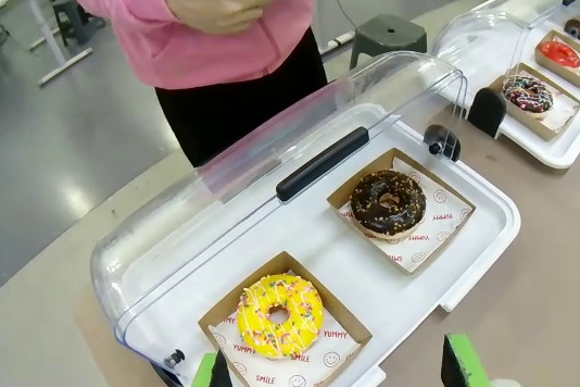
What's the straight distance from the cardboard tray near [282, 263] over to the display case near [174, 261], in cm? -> about 18.6 centimetres
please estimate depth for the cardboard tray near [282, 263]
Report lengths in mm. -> about 454 millimetres
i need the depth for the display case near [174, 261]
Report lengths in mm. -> about 280 millimetres
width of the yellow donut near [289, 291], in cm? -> about 9.0 centimetres
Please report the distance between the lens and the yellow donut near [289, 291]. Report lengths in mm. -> about 418 millimetres
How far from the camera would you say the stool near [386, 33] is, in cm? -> about 157.9 centimetres
